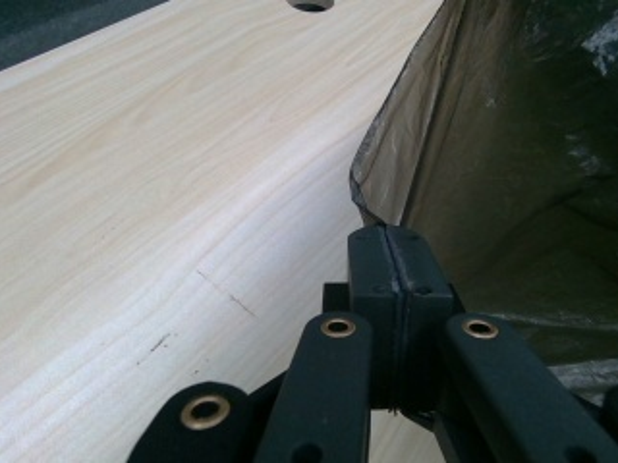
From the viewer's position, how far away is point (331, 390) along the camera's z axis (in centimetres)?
5.8

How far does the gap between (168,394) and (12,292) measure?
108 mm

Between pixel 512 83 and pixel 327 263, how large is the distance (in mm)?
164

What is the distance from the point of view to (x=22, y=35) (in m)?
1.427

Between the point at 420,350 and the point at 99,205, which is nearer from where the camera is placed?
the point at 420,350

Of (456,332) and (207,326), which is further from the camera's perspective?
(207,326)

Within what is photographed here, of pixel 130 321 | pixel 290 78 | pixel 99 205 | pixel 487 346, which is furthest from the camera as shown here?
pixel 290 78

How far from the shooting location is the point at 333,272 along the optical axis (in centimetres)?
25.9

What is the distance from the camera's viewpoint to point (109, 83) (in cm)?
34.2

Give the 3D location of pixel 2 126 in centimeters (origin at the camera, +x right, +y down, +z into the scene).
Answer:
(-21.3, -7.4, 31.2)

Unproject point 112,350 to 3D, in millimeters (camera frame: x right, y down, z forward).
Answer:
(-102, 62, 228)

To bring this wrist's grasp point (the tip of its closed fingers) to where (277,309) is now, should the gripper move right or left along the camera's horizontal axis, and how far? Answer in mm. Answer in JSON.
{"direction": "left", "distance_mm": 37}

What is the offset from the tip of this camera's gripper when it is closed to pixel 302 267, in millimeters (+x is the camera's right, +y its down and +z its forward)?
(-23, 14, 148)

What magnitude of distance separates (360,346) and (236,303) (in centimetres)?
18.6

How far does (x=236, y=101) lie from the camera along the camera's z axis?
1.114 feet

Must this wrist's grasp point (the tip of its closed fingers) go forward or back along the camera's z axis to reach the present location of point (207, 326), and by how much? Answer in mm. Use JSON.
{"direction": "forward", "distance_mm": 125}

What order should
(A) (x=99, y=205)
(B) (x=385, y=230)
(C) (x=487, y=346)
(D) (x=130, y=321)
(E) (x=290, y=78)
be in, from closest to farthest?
(C) (x=487, y=346) < (B) (x=385, y=230) < (D) (x=130, y=321) < (A) (x=99, y=205) < (E) (x=290, y=78)

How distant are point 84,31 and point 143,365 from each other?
62.10 inches

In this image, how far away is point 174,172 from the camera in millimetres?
296

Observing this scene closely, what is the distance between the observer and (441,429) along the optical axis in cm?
7.3

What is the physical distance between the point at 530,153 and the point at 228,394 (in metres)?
0.106

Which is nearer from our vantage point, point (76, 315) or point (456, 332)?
point (456, 332)

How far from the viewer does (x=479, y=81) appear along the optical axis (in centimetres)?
13.3

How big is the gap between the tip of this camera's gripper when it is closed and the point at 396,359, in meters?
0.036

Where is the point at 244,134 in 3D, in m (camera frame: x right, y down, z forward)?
(-0.048, -0.073, 0.320)

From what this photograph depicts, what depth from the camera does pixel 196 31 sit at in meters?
0.387

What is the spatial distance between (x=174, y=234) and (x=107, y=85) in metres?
0.155
